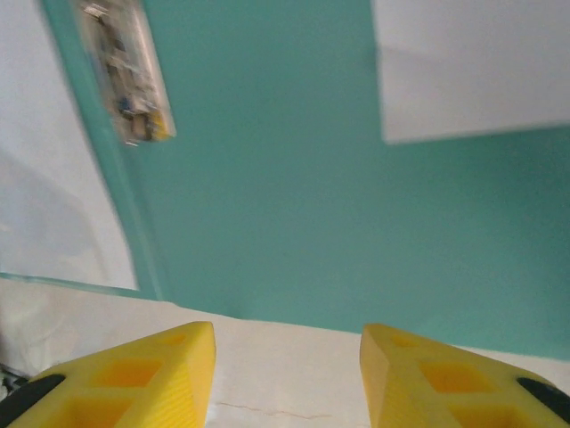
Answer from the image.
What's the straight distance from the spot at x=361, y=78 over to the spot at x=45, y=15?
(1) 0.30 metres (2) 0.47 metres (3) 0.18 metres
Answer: 3
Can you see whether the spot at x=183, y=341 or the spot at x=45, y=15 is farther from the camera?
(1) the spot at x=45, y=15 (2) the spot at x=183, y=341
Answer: 1
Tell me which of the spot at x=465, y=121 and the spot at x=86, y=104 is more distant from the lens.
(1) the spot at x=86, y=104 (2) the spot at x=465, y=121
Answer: 1
